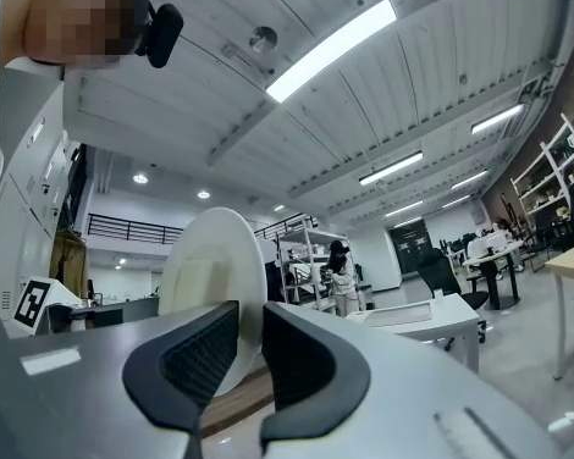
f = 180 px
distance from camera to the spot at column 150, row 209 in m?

5.93 metres.

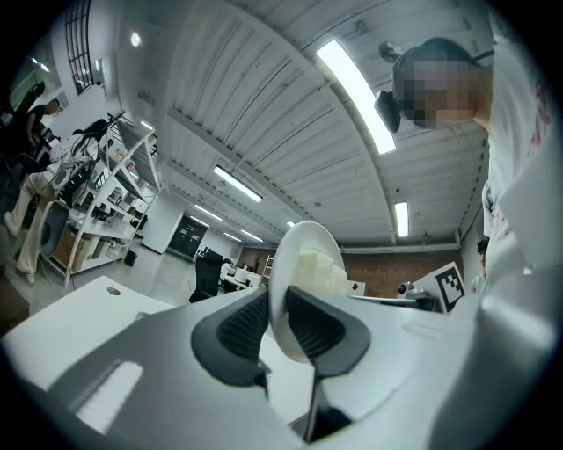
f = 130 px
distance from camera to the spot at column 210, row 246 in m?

5.25 metres.

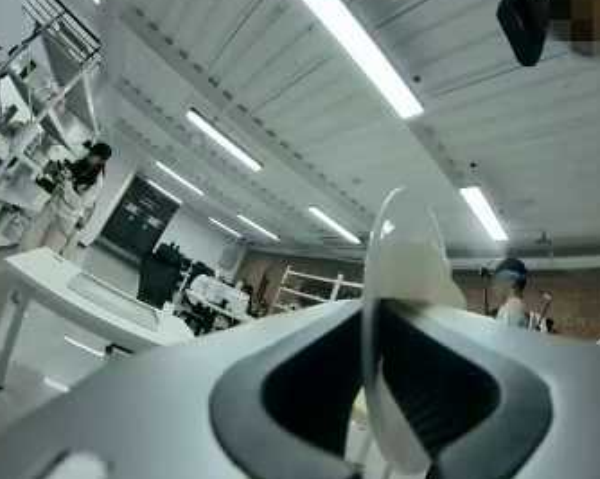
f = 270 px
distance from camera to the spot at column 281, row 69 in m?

2.13 metres.

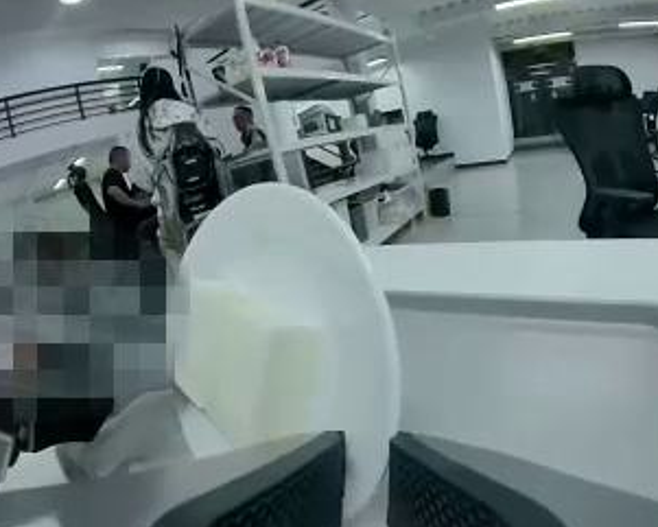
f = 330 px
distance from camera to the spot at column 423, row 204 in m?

3.05 metres.

